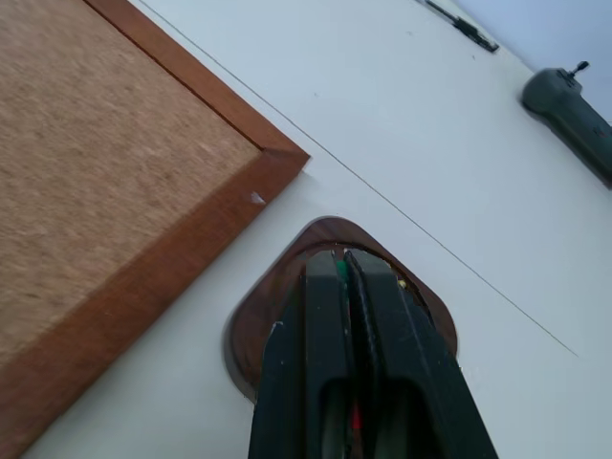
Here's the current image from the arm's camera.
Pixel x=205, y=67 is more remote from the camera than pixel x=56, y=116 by five centimetres.
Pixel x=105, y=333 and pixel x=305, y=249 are eight centimetres apart.
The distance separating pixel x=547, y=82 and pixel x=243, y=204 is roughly forty-one centimetres.
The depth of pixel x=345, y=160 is twenty-two centimetres.
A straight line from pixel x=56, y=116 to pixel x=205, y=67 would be eight centimetres long.
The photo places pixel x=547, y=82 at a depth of forty centimetres.
